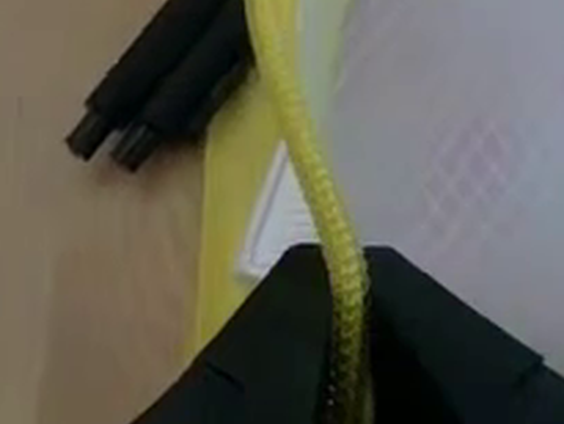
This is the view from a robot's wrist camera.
(1) what's the gap in depth from pixel (430, 232) to pixel (6, 125)
Round it. Answer in a sentence.
Solution: Pixel (6, 125) sits deeper in the scene than pixel (430, 232), by 3 centimeters.
(2) what's the gap in depth from pixel (515, 392) to pixel (6, 83)
Round it. Answer in a sentence.
Solution: Pixel (6, 83) sits deeper in the scene than pixel (515, 392), by 13 centimeters.
(3) Not the pixel distance, the real one: how far is pixel (103, 378) from pixel (6, 125)? Round it. Answer in a sentence.
Solution: From pixel (103, 378) to pixel (6, 125) it is 6 centimeters.
(4) What's the distance between pixel (515, 392) and pixel (232, 150)? Round it. Answer in a sentence.
Solution: Measured point to point, pixel (515, 392) and pixel (232, 150) are 12 centimeters apart.
